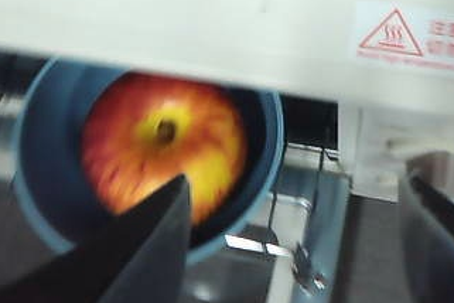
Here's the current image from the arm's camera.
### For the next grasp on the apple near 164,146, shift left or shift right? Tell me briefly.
Looks like left.

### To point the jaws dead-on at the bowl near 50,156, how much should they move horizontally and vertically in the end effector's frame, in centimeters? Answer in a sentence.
In the gripper's own frame, pointing the fingers straight at the bowl near 50,156 calls for a shift of 11.1 centimetres to the left and 6.8 centimetres down.

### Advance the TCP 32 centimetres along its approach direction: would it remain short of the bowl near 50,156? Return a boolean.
false

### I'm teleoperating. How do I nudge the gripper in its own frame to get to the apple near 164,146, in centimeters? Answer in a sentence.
You'd move 5.6 centimetres to the left, 5.5 centimetres down and 12.2 centimetres forward.

